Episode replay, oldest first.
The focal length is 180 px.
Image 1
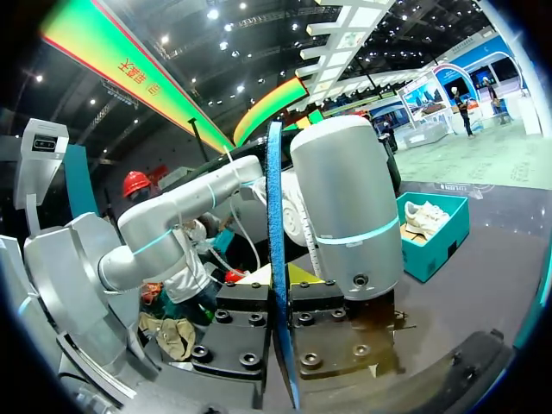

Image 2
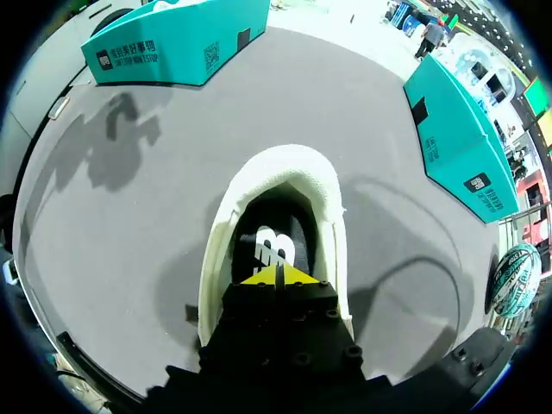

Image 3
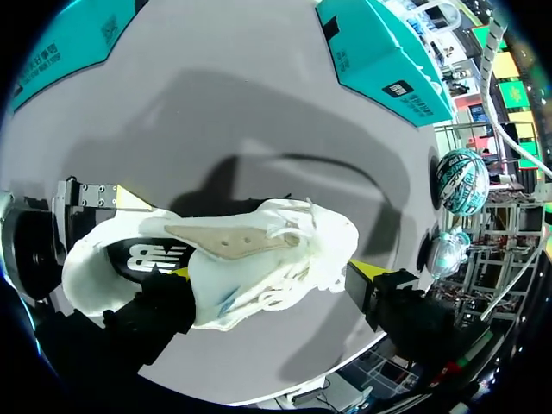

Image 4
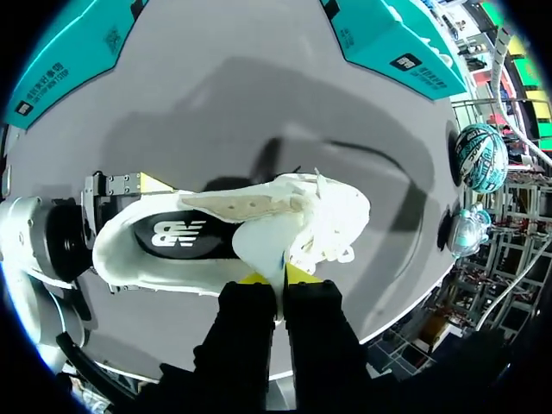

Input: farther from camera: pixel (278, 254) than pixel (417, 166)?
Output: No.
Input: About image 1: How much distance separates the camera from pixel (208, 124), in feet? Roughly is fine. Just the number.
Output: 20
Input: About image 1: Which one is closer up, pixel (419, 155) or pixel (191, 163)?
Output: pixel (419, 155)
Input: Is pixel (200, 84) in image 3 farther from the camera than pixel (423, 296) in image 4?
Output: No.
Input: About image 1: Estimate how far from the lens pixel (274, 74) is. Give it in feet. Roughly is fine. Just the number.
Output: 18
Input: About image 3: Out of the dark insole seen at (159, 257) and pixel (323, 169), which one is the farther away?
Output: pixel (323, 169)
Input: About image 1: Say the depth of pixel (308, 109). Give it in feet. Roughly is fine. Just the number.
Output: 21
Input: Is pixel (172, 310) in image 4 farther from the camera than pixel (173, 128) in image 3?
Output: Yes.
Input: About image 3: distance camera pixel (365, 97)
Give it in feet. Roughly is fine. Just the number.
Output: 1
